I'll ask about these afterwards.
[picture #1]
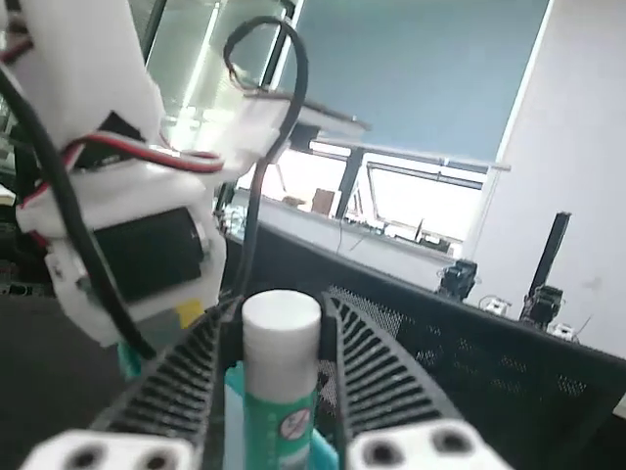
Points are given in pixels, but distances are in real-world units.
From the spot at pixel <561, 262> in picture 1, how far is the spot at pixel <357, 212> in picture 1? ~0.76 m
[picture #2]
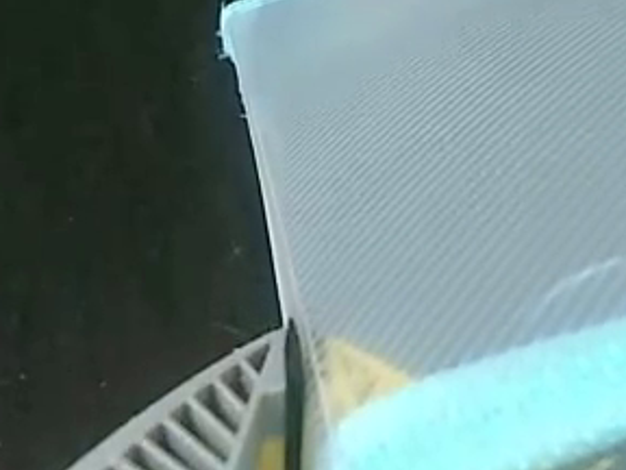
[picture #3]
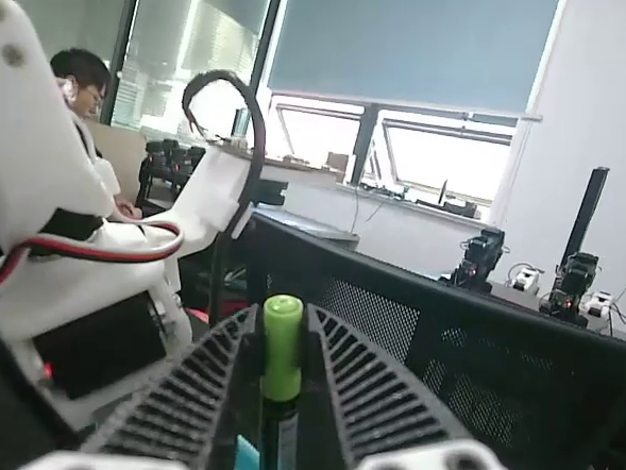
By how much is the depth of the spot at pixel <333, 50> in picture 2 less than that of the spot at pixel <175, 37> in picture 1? 2.01 m
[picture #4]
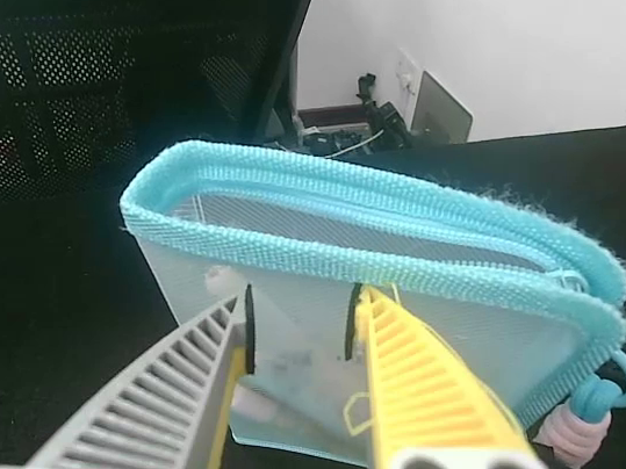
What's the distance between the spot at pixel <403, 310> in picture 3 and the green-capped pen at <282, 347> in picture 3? ~0.41 m
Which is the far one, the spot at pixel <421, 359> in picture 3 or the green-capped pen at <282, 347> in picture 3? the spot at pixel <421, 359> in picture 3
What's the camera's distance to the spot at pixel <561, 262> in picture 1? ~1.36 m
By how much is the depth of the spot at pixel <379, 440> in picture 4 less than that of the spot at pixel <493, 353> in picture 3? 0.39 m
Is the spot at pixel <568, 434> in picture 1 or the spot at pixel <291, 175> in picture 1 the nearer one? the spot at pixel <568, 434> in picture 1
